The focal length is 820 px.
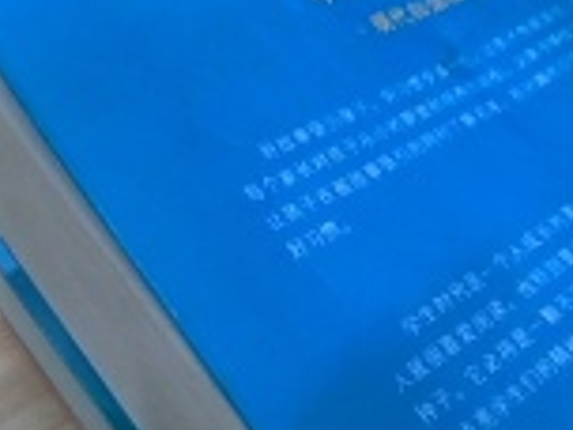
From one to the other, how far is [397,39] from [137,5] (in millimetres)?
50

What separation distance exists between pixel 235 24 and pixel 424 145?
0.040 m

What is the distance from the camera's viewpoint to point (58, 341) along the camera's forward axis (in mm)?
189

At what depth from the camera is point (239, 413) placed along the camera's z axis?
11.0cm

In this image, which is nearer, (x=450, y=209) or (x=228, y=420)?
(x=228, y=420)

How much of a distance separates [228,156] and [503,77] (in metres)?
0.062

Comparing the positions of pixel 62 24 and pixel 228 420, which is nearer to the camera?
pixel 228 420

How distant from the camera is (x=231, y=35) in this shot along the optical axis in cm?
14.7

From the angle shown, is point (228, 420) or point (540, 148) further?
point (540, 148)

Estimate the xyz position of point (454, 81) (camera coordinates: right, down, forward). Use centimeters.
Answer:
(3.1, -2.5, 15.8)

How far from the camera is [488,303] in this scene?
13.1 centimetres

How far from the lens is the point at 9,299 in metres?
0.201

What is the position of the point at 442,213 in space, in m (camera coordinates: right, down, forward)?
(0.026, 0.000, 0.139)

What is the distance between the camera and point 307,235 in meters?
0.128

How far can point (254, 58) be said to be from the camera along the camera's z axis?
14.5cm

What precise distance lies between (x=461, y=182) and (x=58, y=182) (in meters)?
0.068

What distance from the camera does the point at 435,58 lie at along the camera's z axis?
0.160m
